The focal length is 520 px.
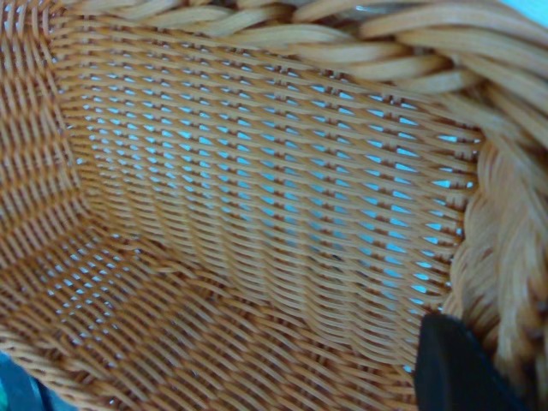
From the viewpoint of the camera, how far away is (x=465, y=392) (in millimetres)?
91

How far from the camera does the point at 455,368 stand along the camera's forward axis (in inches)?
3.87
